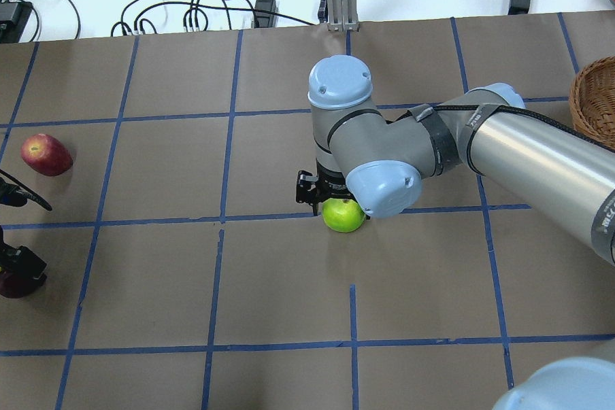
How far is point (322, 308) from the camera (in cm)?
80.9
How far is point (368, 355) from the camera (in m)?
0.773
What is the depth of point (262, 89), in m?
1.016
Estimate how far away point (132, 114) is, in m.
1.003
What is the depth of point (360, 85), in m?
0.543
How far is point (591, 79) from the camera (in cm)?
91.6
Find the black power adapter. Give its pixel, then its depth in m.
(262, 19), 1.167 m
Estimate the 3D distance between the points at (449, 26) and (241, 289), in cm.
72.5
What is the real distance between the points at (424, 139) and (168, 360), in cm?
56.6
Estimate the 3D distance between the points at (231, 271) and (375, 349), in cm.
28.8
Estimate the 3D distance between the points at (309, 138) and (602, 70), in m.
0.582
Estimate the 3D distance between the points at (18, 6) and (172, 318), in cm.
102.4
